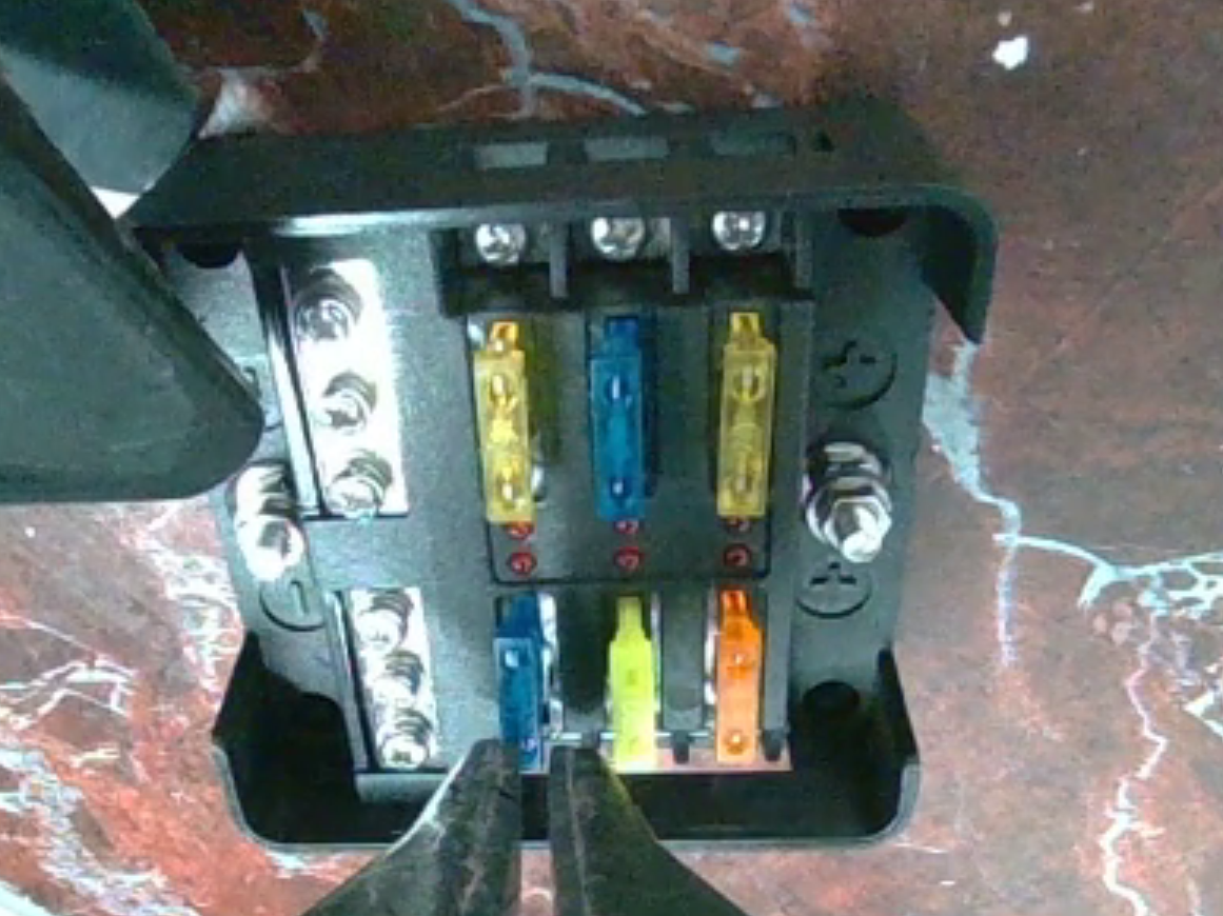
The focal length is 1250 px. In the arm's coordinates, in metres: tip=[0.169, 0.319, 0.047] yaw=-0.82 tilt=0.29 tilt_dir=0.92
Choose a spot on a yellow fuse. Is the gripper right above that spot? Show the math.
Yellow fuse: at (750, 352)
Where the gripper would land: (504, 718)
Offset right in the picture ≈ 0.027 m
Offset up in the picture ≈ 0.050 m
Picture right, in the arm's axes = (cos(yaw), sin(yaw)) = (cos(-0.82), sin(-0.82)) = (0.682, -0.731)
Picture up, in the arm's axes = (-sin(yaw), cos(yaw)) = (0.731, 0.682)
Move = offset right × picture right + offset up × picture up = 0.027 × (0.682, -0.731) + 0.050 × (0.731, 0.682) = (0.055, 0.014) m
Goal = tip + move = (0.169, 0.319) + (0.055, 0.014) = (0.224, 0.333) m
Distance to move = √(0.055² + 0.014²) = 0.057 m
Lined up (within 0.02 m)? 0.057 ≥ 0.02, so no
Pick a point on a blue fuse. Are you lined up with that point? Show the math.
Blue fuse: at (617, 364)
Where the gripper would land: (504, 718)
Offset right in the picture ≈ 0.013 m
Offset up in the picture ≈ 0.049 m
Picture right, in the arm's axes = (cos(yaw), sin(yaw)) = (cos(-0.82), sin(-0.82)) = (0.682, -0.731)
Picture up, in the arm's axes = (-sin(yaw), cos(yaw)) = (0.731, 0.682)
Move = offset right × picture right + offset up × picture up = 0.013 × (0.682, -0.731) + 0.049 × (0.731, 0.682) = (0.045, 0.024) m
Goal = tip + move = (0.169, 0.319) + (0.045, 0.024) = (0.214, 0.343) m
Distance to move = √(0.045² + 0.024²) = 0.051 m
Lined up (within 0.02 m)? 0.051 ≥ 0.02, so no
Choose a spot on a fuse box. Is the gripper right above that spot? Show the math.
Fuse box: at (576, 491)
Where the gripper would land: (504, 718)
Offset right in the picture ≈ 0.009 m
Offset up in the picture ≈ 0.032 m
Picture right, in the arm's axes = (cos(yaw), sin(yaw)) = (cos(-0.82), sin(-0.82)) = (0.682, -0.731)
Picture up, in the arm's axes = (-sin(yaw), cos(yaw)) = (0.731, 0.682)
Move = offset right × picture right + offset up × picture up = 0.009 × (0.682, -0.731) + 0.032 × (0.731, 0.682) = (0.030, 0.015) m
Goal = tip + move = (0.169, 0.319) + (0.030, 0.015) = (0.199, 0.334) m
Distance to move = √(0.030² + 0.015²) = 0.034 m
Lined up (within 0.02 m)? 0.034 ≥ 0.02, so no
